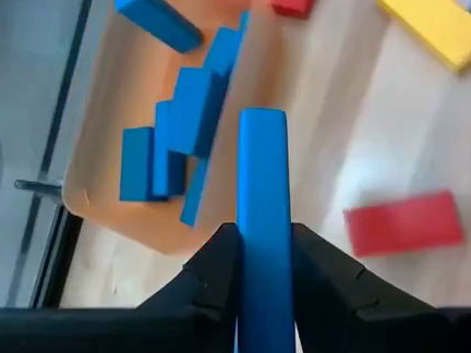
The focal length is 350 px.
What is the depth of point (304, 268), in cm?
8.1
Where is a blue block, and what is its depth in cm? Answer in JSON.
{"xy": [140, 3], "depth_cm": 23.8}
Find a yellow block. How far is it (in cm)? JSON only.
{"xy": [458, 36], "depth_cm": 19.9}
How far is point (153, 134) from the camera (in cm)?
28.4
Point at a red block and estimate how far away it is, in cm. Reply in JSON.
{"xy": [411, 224], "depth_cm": 20.1}
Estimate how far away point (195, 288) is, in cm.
6.6
